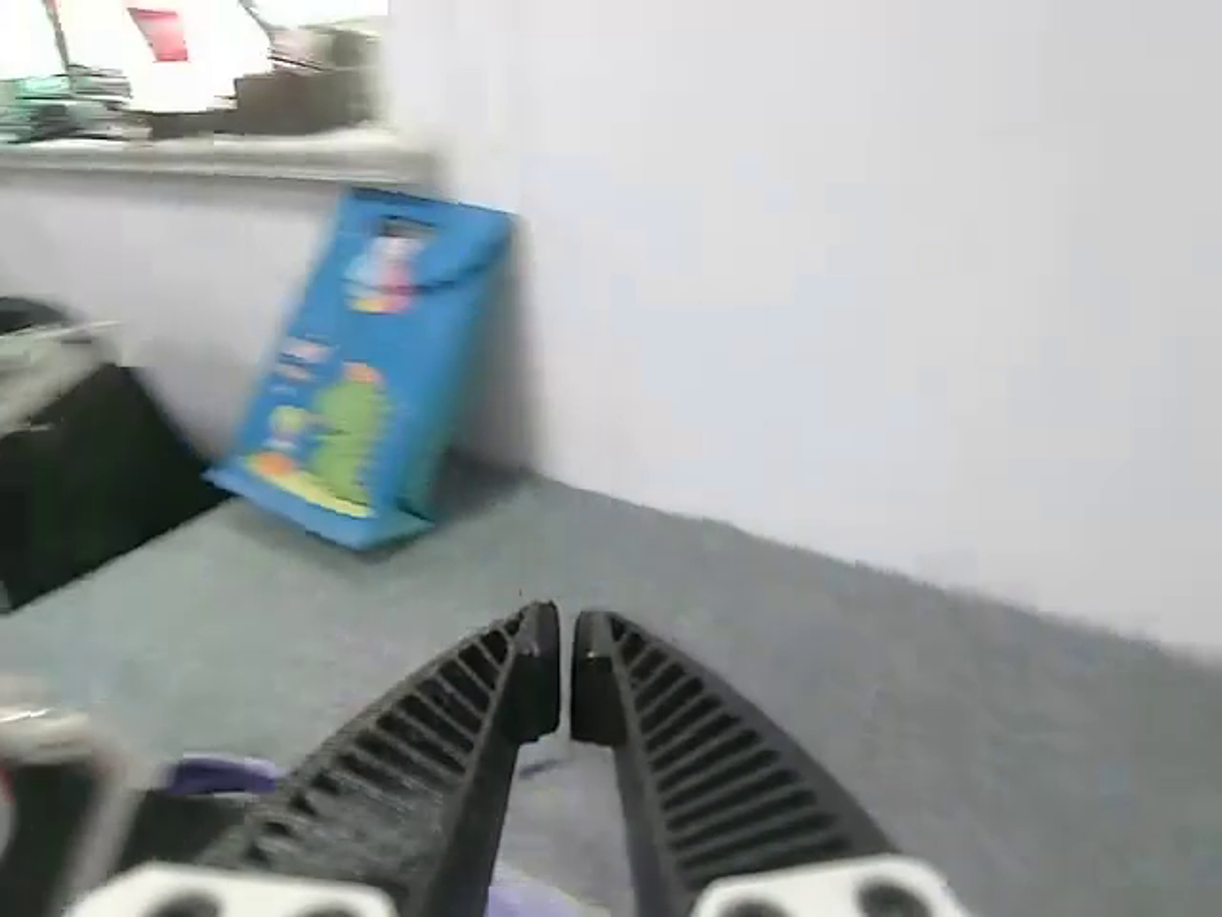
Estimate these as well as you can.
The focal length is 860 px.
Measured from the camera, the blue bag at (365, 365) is 63.5 cm away.
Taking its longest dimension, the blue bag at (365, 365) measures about 26.1 cm.
